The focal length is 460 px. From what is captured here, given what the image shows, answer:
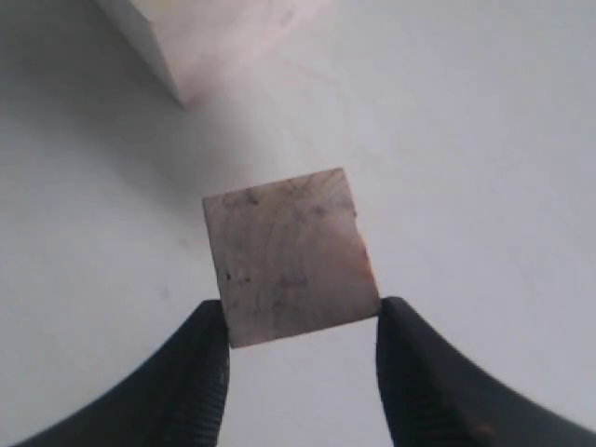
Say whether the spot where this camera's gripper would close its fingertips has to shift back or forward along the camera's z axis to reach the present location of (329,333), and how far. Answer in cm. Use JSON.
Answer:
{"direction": "back", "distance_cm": 2.5}

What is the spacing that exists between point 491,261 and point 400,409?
0.137 metres

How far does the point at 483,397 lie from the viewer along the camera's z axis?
7.1 cm

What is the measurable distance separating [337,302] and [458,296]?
0.099m

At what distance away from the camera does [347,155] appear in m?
0.186

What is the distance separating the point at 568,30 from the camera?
20.1 centimetres

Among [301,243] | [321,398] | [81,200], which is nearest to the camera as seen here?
[321,398]

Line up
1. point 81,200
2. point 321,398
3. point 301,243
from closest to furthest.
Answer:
point 321,398 → point 301,243 → point 81,200

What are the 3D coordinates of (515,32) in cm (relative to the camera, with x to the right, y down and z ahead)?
(9.3, -7.4, 19.8)

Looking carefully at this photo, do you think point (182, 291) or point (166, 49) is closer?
point (166, 49)

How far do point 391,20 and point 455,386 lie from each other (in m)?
0.159

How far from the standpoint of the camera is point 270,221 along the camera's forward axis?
11.0 centimetres

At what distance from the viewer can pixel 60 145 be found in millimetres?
173

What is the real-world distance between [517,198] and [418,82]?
6.4 cm

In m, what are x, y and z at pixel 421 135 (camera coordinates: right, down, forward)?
(0.051, -0.029, 0.190)

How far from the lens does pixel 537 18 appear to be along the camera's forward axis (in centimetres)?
20.0

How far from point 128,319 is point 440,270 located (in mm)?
123

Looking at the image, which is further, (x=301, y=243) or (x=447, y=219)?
(x=447, y=219)

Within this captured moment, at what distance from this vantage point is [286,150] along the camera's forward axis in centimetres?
18.3

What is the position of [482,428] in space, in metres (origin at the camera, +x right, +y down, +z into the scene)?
(0.025, 0.030, 0.062)

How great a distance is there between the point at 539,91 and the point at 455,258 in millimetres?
81

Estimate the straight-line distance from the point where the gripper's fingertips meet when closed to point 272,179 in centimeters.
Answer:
7.6

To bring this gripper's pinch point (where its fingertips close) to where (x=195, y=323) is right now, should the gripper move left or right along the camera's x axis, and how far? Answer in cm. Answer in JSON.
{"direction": "left", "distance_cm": 2.4}

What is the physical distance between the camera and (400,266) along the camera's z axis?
0.185m

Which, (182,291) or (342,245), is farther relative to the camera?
(182,291)

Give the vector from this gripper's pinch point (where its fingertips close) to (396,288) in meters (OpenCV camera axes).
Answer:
(0.038, 0.000, 0.064)

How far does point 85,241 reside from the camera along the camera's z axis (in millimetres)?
171
